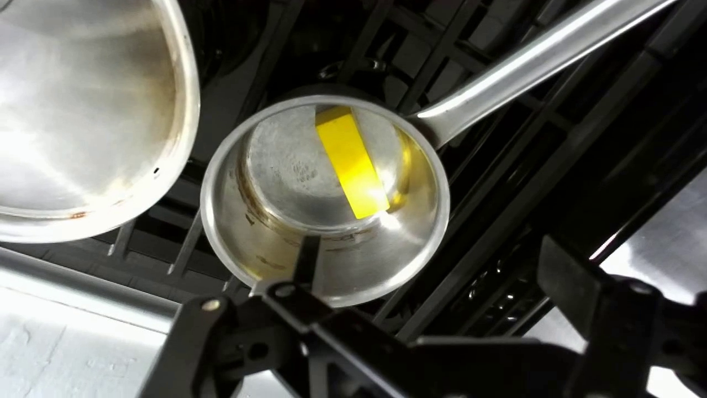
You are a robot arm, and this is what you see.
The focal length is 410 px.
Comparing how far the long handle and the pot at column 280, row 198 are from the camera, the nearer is the long handle.
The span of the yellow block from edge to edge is three centimetres.
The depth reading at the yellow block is twenty-eight centimetres.
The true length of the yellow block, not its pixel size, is nine centimetres.
